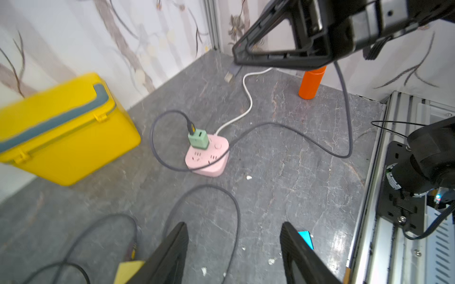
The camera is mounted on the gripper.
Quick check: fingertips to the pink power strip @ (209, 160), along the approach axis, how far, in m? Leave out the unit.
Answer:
0.256
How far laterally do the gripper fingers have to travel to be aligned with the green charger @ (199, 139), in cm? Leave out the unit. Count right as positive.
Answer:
-7.4
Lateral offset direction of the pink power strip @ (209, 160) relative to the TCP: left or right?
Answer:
left
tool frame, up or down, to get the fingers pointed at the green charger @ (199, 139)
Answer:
down
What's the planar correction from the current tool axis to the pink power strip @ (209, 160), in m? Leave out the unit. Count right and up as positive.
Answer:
-0.052, -0.123
